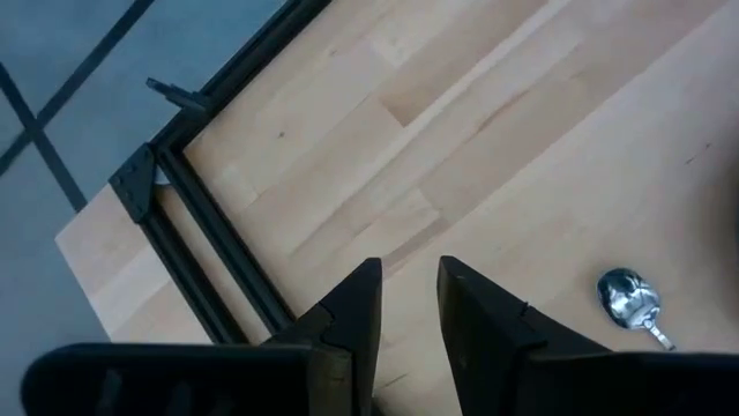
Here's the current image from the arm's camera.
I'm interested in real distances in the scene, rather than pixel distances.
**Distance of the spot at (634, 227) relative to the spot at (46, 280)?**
200.2 centimeters.

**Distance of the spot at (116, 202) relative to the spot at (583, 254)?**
46.9 centimeters.

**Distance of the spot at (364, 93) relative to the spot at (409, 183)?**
9.7 centimeters.

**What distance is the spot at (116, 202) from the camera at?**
41.0 centimeters.

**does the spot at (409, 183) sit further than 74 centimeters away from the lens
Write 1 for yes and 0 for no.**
0

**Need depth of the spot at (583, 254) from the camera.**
29.8 centimeters.

